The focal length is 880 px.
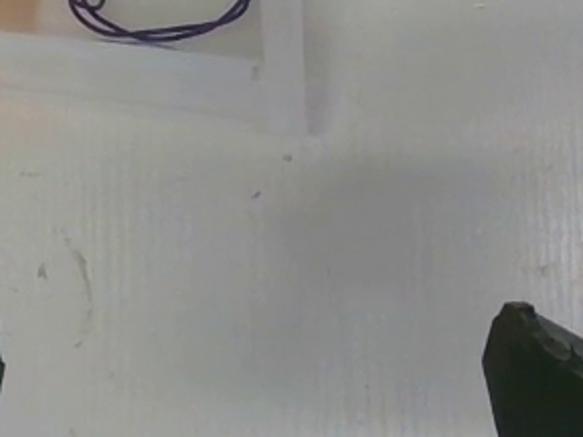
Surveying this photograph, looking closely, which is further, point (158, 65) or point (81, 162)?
point (81, 162)

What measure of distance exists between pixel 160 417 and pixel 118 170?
91 mm

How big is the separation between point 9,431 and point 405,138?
18.4 cm

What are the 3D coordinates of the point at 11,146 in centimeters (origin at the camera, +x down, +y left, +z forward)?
(-2.8, 10.6, 32.1)

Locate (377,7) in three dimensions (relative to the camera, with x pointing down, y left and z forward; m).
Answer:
(-0.072, -0.028, 0.295)

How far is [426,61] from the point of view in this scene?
29.4 centimetres

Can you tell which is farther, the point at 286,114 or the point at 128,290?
the point at 128,290

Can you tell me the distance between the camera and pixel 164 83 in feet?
0.886

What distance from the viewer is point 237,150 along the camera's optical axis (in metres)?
0.307

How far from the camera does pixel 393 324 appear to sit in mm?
301

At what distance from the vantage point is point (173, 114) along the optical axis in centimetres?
30.9

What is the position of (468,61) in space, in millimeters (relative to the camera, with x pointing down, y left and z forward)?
(-53, -57, 292)

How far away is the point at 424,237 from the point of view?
0.976ft

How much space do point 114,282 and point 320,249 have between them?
0.253ft

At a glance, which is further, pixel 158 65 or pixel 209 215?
pixel 209 215

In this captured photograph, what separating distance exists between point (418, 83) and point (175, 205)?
95mm

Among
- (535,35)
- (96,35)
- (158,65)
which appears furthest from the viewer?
(96,35)

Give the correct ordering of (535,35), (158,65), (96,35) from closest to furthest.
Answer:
(158,65) → (535,35) → (96,35)

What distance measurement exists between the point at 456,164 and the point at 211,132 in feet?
0.280

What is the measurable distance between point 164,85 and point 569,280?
146mm

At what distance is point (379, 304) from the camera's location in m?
0.301

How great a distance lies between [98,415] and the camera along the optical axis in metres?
0.321

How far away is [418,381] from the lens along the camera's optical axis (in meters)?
0.301
